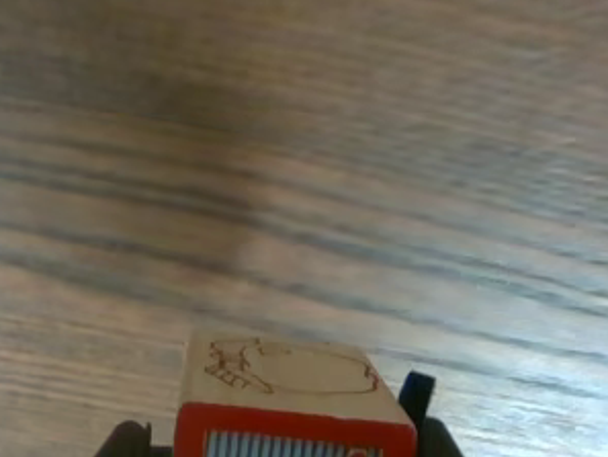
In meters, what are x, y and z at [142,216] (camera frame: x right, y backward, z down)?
(-0.032, -0.130, -0.002)

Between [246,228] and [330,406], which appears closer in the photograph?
[330,406]

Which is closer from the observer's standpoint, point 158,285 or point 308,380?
point 308,380

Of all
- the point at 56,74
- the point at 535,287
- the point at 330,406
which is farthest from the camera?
the point at 535,287

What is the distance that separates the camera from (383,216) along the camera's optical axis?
134 mm

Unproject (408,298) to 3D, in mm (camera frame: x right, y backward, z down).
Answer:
(21, -141, 14)

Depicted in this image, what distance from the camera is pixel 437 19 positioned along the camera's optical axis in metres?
0.122

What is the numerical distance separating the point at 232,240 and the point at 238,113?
2.6 centimetres

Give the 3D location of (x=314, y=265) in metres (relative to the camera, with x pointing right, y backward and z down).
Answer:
(0.002, -0.137, 0.007)

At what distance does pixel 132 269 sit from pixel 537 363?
90mm

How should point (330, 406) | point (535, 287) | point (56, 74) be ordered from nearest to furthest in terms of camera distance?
1. point (330, 406)
2. point (56, 74)
3. point (535, 287)

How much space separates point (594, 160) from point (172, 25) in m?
0.085

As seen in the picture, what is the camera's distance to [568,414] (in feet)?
0.510

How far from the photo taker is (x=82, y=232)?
0.130 m

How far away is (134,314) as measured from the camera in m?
0.137

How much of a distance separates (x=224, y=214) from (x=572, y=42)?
0.237 ft

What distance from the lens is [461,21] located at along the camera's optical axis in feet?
0.401

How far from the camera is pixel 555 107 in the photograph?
0.426 ft

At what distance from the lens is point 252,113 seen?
0.125 metres

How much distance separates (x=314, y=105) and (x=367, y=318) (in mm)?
47

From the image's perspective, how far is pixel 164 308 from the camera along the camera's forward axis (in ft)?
0.451

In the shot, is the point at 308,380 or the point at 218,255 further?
the point at 218,255

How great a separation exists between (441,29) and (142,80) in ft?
0.182
